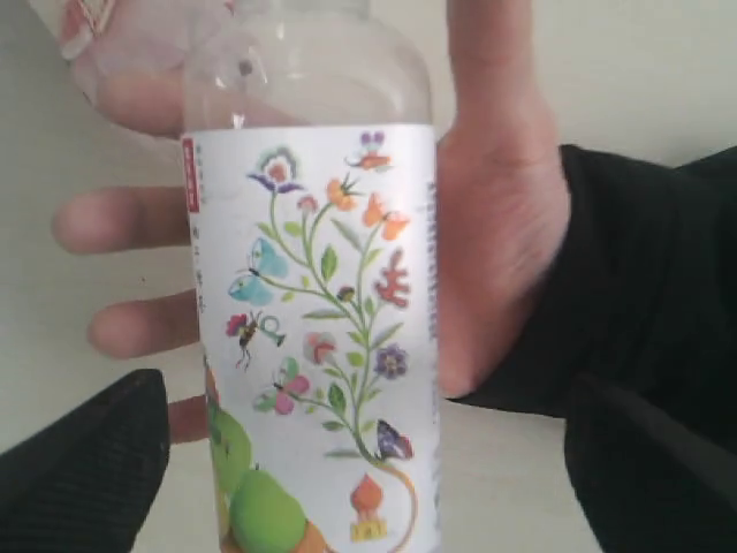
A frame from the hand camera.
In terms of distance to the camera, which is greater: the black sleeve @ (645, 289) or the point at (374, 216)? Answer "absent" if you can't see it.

the black sleeve @ (645, 289)

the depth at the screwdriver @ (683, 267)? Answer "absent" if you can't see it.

absent

